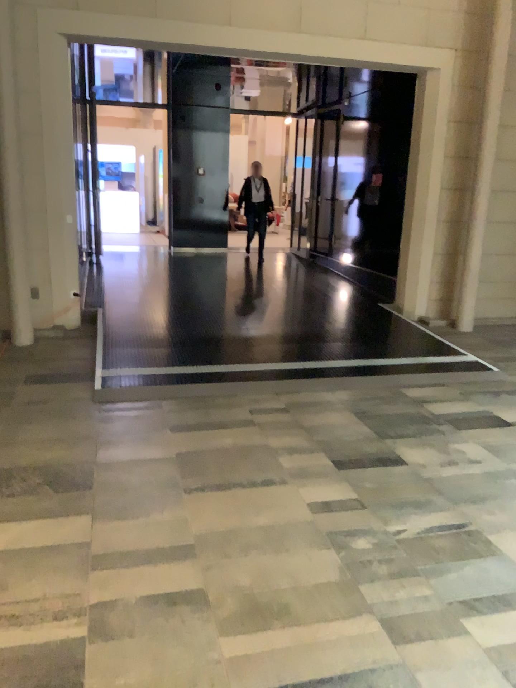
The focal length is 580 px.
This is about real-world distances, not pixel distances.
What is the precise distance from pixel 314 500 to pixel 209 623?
1020 millimetres

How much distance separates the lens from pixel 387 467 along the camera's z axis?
3383mm

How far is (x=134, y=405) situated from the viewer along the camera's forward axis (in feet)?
13.8

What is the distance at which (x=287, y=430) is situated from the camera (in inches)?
153

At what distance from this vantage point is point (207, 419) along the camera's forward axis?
4.02 metres

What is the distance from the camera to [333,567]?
246cm

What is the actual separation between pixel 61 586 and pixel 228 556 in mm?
689

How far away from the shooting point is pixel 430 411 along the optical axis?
4.30 m

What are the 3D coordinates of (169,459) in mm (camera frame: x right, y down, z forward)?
(-530, 694, 3395)

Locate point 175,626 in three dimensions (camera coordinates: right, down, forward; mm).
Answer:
(-309, 1039, 2102)

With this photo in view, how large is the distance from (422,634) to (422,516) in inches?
32.7

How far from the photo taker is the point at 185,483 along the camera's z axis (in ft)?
10.2

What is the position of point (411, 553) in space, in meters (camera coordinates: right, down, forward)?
(0.68, 0.94, 2.57)

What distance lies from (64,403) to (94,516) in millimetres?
1617

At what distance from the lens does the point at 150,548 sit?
8.36ft

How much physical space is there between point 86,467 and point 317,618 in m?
1.65

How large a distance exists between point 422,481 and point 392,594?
1030 mm

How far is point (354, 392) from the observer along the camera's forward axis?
4672 millimetres
